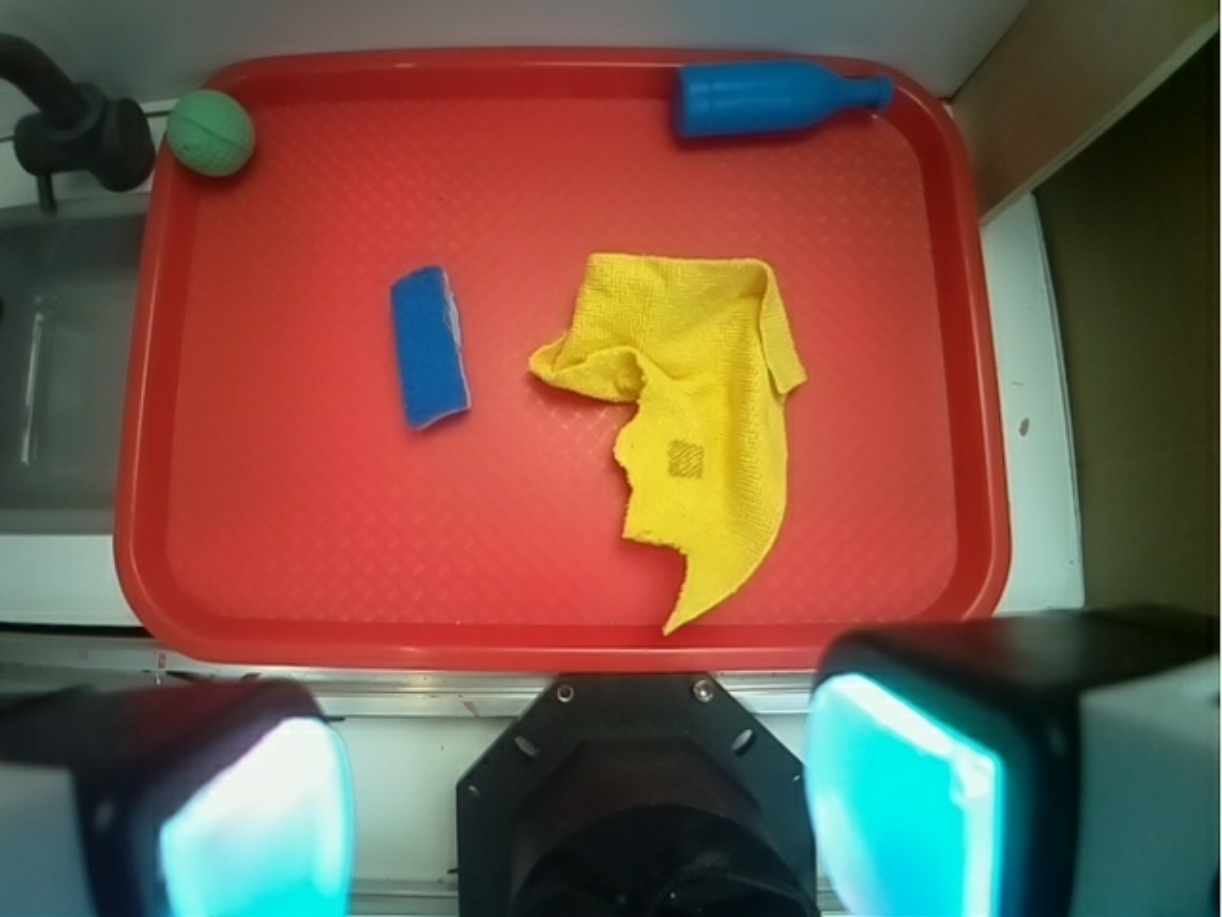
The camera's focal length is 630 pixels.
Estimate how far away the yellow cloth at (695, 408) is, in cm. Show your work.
True span ≈ 13.7 cm
Opposite edges: (617, 255), (769, 551)
Span in the image = sqrt((769 - 617)^2 + (551 - 255)^2) = 333 px
Distance from the camera = focal length * true span / span in the image = 630 * 13.7 / 333 = 25.9 cm
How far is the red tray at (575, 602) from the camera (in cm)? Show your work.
True span ≈ 40.4 cm
Opposite edges: (130, 360), (991, 360)
Span in the image = 991 - 130 = 861 px
Distance from the camera = focal length * true span / span in the image = 630 * 40.4 / 861 = 29.6 cm
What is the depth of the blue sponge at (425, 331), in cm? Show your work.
True span ≈ 7.1 cm
Opposite edges: (417, 270), (438, 422)
Span in the image = sqrt((438 - 417)^2 + (422 - 270)^2) = 153 px
Distance from the camera = focal length * true span / span in the image = 630 * 7.1 / 153 = 29.2 cm
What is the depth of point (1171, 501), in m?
0.25
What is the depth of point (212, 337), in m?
0.30
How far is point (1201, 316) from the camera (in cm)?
22.8
